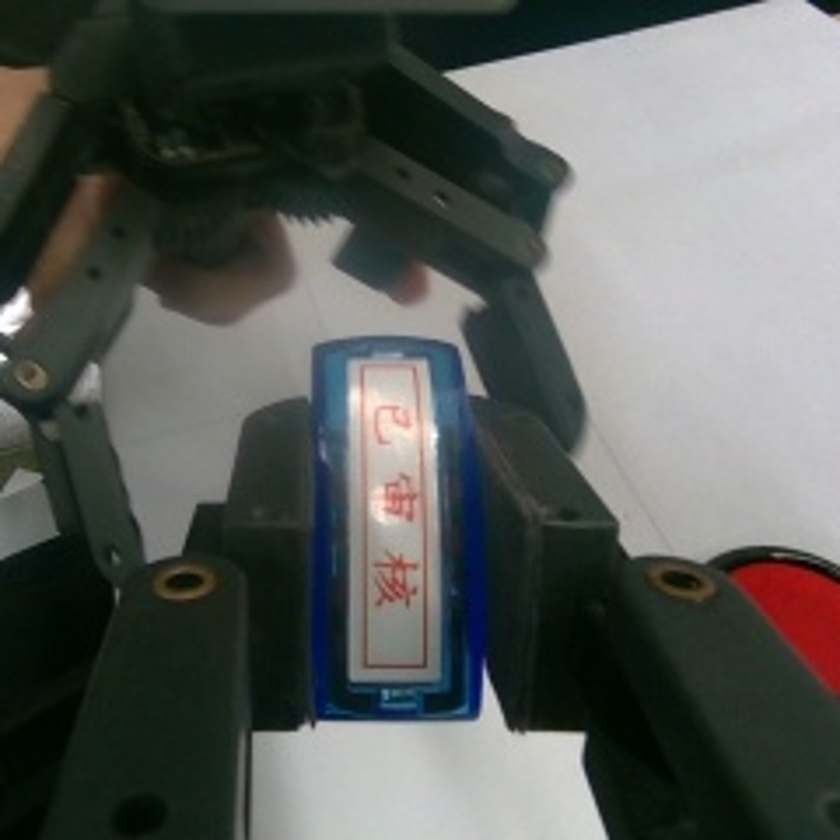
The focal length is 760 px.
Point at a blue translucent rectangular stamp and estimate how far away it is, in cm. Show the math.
Location: (397, 516)
Opposite edges: (397, 341), (397, 719)
Size in the image = 719 - 341 = 378 px
Real size ≈ 4.3 cm
Depth = focal length * real size / size in the image = 760 * 4.3 / 378 = 8.6 cm
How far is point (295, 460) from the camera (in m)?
0.09
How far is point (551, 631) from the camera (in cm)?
7.6
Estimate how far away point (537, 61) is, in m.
0.49
